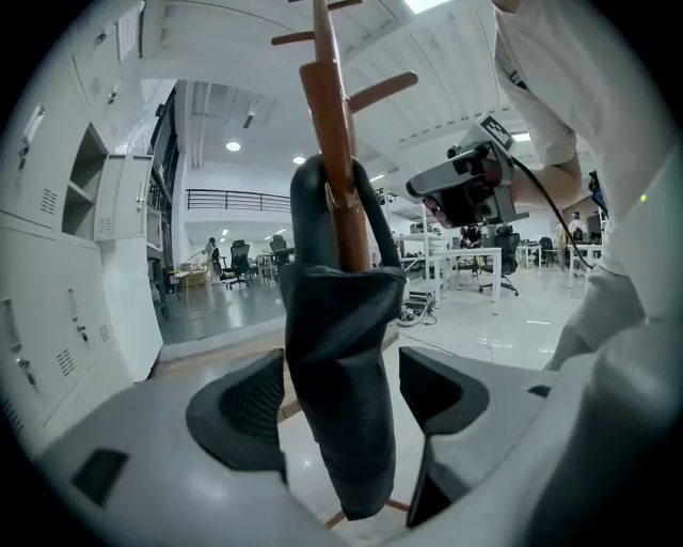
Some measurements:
- What distance separates the spot at pixel (461,285) from the camera?
- 3.02 m.
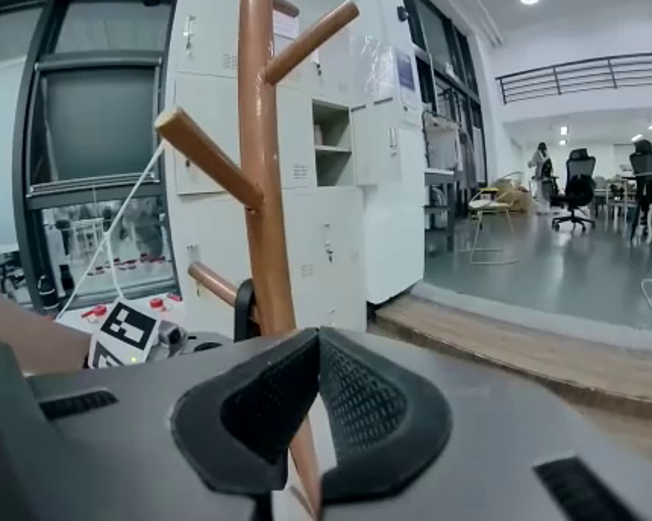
- What distance separates the spot at pixel (358,165) from the camera?
- 1.11 m.
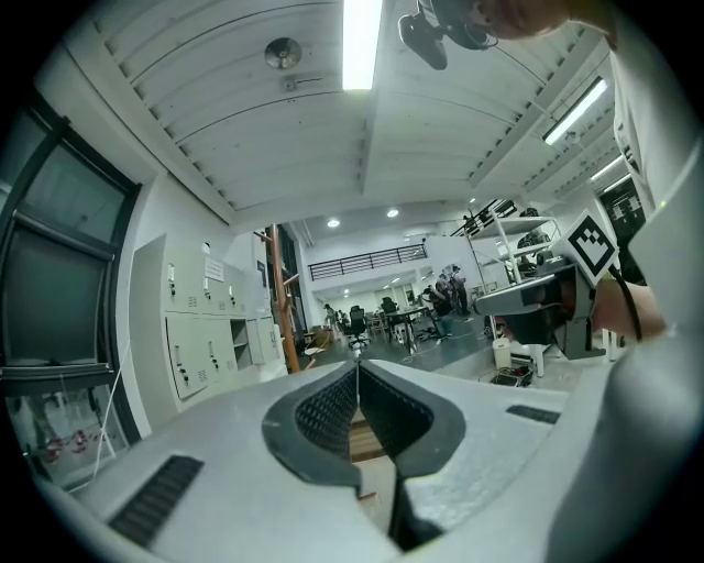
- What distance separates the spot at pixel (404,131) from the camera?
- 1.43 m.
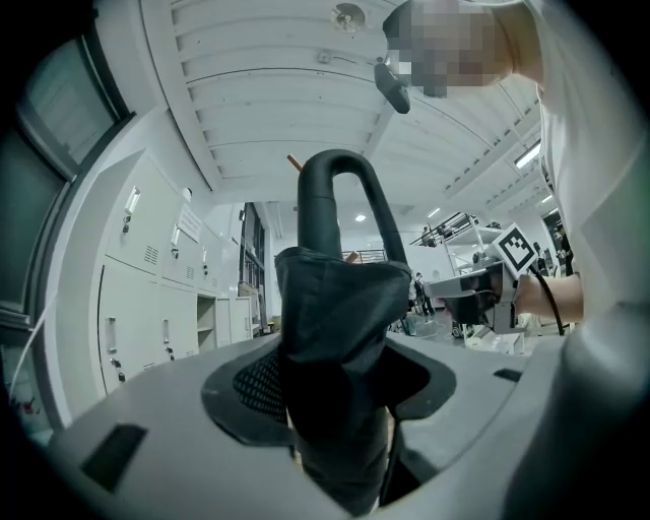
- What distance separates the spot at pixel (261,166) from the camera?
- 1.68 m.
